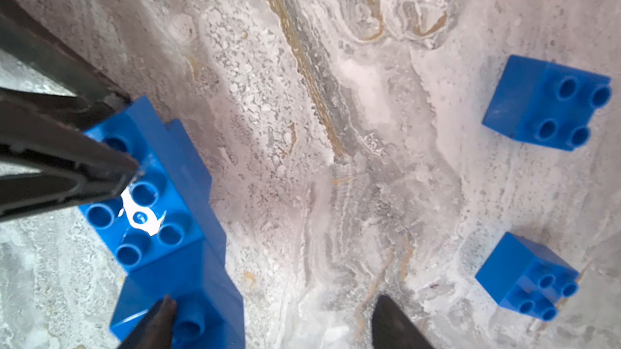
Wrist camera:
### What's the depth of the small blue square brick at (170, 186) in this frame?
approx. 10.5 centimeters

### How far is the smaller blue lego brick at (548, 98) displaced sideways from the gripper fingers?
right by 11.1 centimeters

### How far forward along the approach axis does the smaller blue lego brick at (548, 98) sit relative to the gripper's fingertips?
approx. 6.0 centimeters

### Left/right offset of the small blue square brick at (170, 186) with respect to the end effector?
left by 3.3 centimeters

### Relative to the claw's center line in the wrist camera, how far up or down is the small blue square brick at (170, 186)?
up by 2.6 centimeters

